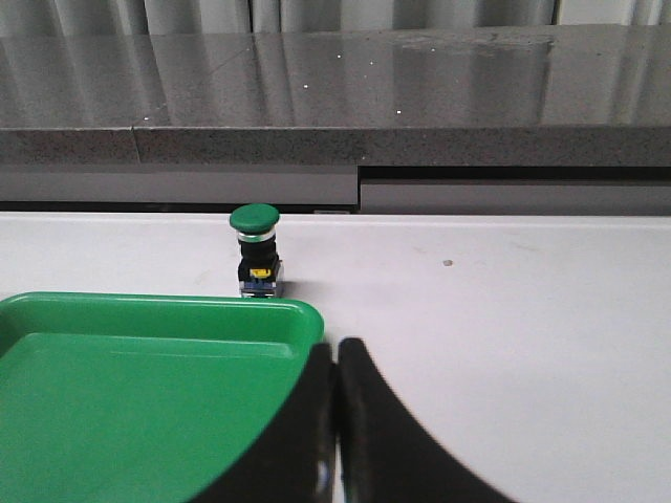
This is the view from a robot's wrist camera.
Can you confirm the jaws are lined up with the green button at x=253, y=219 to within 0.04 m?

No.

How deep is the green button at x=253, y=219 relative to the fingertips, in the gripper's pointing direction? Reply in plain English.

The fingertips would draw level with the green button at x=253, y=219 after a forward move of 0.269 m.

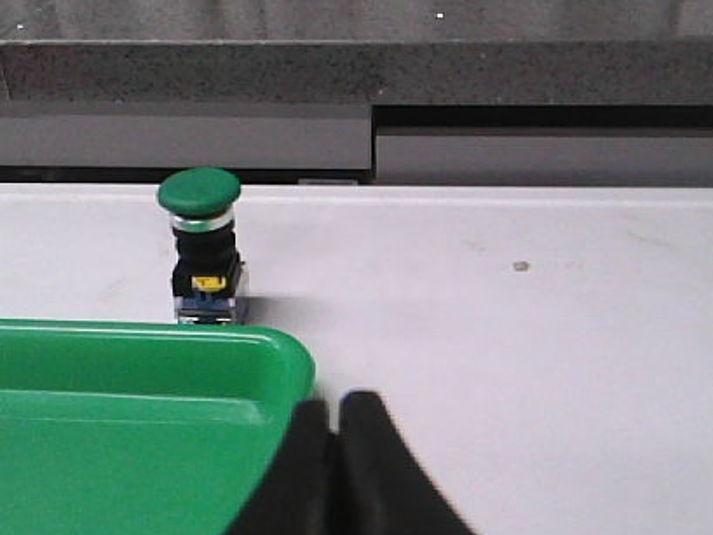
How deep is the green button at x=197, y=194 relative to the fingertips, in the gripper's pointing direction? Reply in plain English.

The fingertips would draw level with the green button at x=197, y=194 after a forward move of 0.269 m.

